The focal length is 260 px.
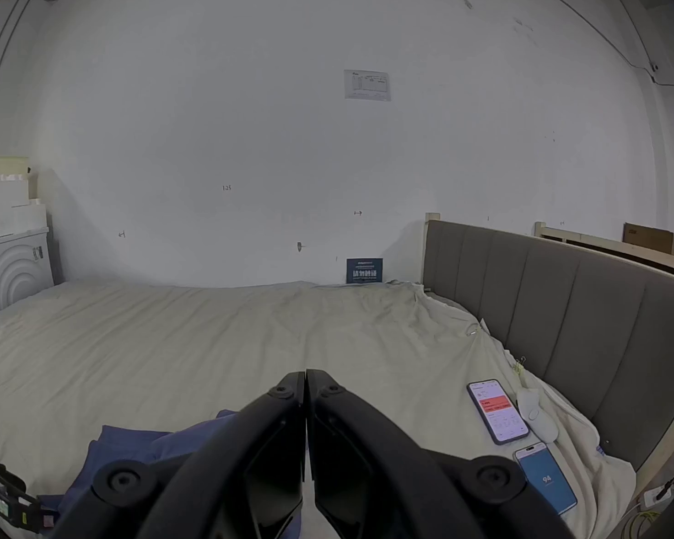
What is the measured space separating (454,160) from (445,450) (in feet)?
4.121

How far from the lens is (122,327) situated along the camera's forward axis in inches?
24.87

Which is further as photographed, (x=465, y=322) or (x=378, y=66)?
(x=378, y=66)

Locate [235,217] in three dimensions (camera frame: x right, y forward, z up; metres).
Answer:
(-0.469, 1.126, 0.242)

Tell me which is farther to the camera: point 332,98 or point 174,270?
point 174,270

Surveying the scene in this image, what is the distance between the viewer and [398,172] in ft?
3.803

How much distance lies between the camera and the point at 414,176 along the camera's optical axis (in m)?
1.172

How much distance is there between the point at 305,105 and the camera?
1035mm

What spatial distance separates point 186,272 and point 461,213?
143.3 cm

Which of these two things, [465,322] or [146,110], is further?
[146,110]

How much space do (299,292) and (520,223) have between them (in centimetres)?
132.5

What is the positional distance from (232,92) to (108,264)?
116.2cm

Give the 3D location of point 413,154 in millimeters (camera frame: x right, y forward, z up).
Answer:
(378, 1145, 546)

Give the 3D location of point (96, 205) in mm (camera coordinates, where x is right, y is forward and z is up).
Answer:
(-1334, 999, 355)

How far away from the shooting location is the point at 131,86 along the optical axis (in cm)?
86.2

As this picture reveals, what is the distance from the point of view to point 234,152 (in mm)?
1052

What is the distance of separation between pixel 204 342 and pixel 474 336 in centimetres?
73.6

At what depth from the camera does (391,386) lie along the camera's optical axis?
50.1 centimetres

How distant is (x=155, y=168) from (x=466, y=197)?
5.230 feet

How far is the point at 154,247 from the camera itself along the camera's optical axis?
1.105 meters

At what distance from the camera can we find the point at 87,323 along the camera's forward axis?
59.8 centimetres
